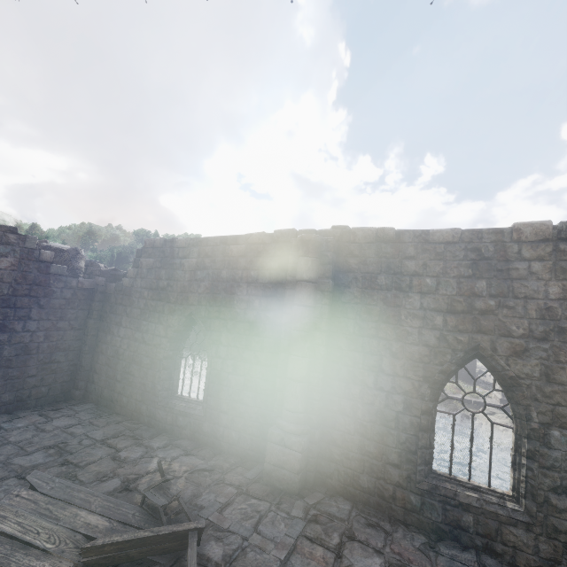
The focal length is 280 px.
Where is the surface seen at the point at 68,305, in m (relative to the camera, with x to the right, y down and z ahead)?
(-8.55, 0.86, 11.29)

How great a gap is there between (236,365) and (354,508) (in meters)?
4.76

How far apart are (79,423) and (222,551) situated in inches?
293

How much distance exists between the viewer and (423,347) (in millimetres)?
6773

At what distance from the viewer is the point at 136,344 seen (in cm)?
1089

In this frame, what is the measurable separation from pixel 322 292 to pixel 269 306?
72.4 inches

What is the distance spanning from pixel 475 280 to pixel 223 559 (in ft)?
24.7

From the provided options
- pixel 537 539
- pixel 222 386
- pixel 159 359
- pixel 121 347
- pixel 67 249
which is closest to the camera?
pixel 537 539

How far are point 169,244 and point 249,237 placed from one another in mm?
3534

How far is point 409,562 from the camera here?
17.8ft

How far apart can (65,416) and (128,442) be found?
120 inches

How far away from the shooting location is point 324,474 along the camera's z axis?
7.43 m

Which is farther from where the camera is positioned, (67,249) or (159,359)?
(67,249)

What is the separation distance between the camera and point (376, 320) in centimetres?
731

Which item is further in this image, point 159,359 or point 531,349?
point 159,359

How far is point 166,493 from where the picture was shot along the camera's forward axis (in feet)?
19.0

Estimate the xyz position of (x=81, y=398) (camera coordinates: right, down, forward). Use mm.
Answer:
(-8237, 4689, 11586)

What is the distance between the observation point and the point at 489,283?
6363 mm

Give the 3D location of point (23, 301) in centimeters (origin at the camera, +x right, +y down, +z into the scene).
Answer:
(-917, 64, 1000)

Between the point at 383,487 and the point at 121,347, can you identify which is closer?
the point at 383,487

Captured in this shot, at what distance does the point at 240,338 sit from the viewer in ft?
29.4

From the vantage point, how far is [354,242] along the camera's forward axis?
7.69 metres

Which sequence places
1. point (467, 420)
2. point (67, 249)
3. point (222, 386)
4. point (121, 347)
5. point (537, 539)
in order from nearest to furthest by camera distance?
point (537, 539) → point (222, 386) → point (121, 347) → point (67, 249) → point (467, 420)
